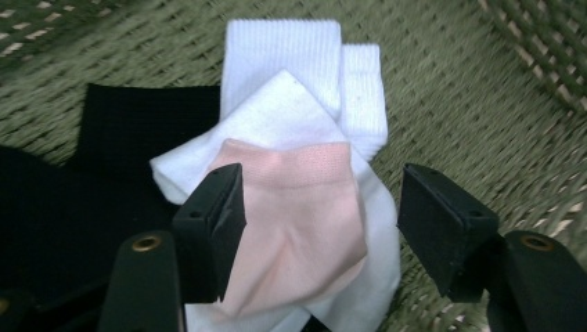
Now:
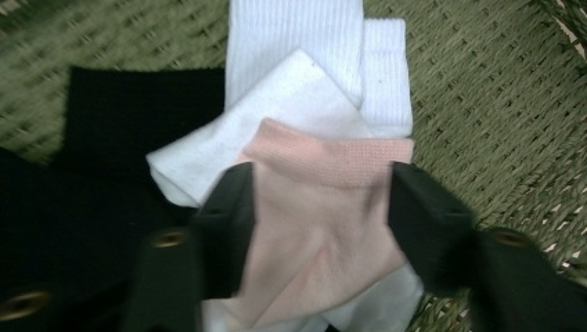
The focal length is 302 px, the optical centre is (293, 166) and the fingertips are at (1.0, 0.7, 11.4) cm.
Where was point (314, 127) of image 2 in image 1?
[297, 136]
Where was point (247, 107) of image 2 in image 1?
[238, 118]
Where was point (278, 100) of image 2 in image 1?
[265, 112]
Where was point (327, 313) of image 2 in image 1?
[308, 304]
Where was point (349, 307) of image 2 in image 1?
[328, 299]
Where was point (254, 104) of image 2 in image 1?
[244, 115]
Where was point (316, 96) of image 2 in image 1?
[298, 108]
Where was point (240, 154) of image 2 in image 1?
[230, 156]
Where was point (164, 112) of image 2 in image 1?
[166, 123]
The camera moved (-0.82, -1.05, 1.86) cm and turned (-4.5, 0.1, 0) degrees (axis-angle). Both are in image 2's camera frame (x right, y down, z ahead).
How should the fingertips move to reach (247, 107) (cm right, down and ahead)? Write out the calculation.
Same point in image 1: (238, 118)
Lens distortion: small, but the parallax is too slight for a reliable depth
Depth by eye ≈ 13.2 cm
Right of the camera = (x − centre x) × depth ÷ focal length = (247 − 293) × 13.2 ÷ 302 = -2.0 cm
Down from the camera = (y − centre y) × depth ÷ focal length = (107 − 166) × 13.2 ÷ 302 = -2.6 cm
From the fingertips = (right, down, depth) − fingertips = (-2.0, -2.6, 13.2) − (1.0, 0.7, 11.4) = (-3.0, -3.3, 1.8) cm
Would closing now pinch that exact spot? no
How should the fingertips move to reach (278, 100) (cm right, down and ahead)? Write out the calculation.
Same point in image 1: (265, 112)
Lens distortion: small
Without the rotation = (265, 112) rotated by (4.5, -0.1, 0) degrees = (264, 87)
Shift in x = 264 − 278 = -14 px
Pixels from centre = 264 − 293 = -29 px
Depth = (focal length × move right − pixels from centre × move ahead) ÷ shift = (302 × (-0.82) − (-29) × 1.86) ÷ (-14) = (-247.64 − (-53.94)) ÷ (-14) = -193.7 ÷ (-14) = 13.8 cm
Right of the camera = (x − centre x) × depth ÷ focal length = (278 − 293) × 13.8 ÷ 302 = -0.7 cm
Down from the camera = (y − centre y) × depth ÷ focal length = (100 − 166) × 13.8 ÷ 302 = -3.0 cm
From the fingertips = (right, down, depth) − fingertips = (-0.7, -3.0, 13.8) − (1.0, 0.7, 11.4) = (-1.7, -3.7, 2.4) cm
Would closing now pinch that exact spot? no
